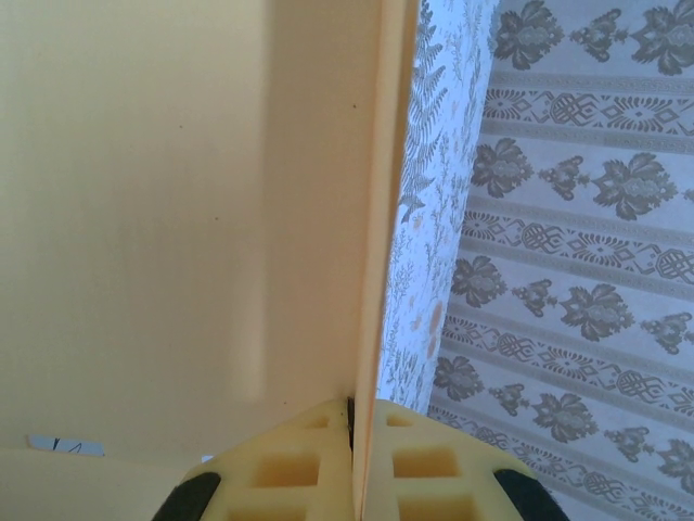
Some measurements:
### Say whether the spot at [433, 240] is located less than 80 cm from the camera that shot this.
yes

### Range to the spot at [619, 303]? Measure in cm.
46.1

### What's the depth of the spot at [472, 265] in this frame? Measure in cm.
53.5

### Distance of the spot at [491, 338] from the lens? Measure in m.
0.541

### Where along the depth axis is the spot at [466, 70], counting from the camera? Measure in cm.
37.7

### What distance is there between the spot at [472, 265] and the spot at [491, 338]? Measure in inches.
3.8

